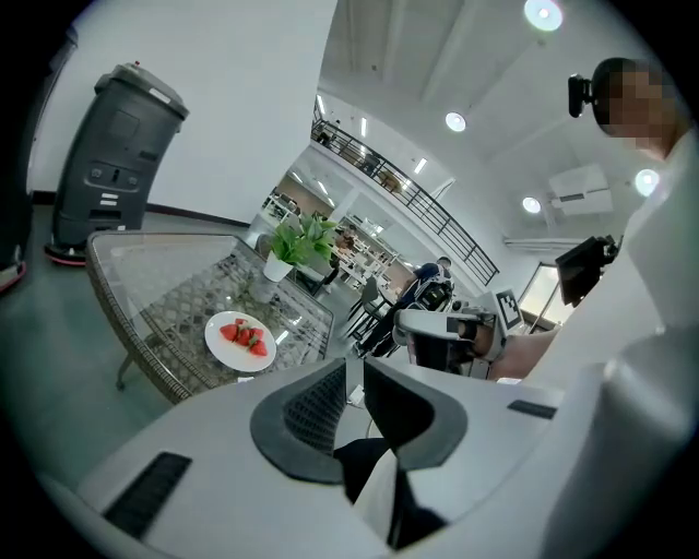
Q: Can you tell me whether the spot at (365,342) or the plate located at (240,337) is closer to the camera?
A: The plate located at (240,337) is closer to the camera.
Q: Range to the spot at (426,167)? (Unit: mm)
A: 4357 mm.
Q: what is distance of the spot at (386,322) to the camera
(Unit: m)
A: About 1.85 m from the camera.
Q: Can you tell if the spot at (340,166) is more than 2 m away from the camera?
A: Yep
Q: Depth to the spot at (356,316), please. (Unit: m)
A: 2.52 m or so.
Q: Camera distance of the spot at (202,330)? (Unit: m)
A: 0.26 m or so.
